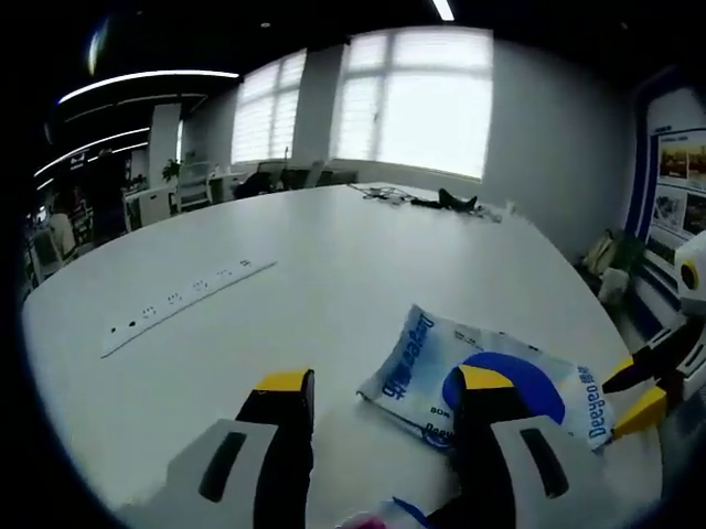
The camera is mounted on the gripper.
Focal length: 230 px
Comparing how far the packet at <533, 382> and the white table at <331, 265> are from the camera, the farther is the white table.
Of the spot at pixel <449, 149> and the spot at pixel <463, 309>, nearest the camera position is the spot at pixel <463, 309>.
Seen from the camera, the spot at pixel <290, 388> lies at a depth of three inches.
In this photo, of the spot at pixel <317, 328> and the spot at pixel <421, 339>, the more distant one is the spot at pixel <317, 328>.
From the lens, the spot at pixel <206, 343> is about seven inches away.
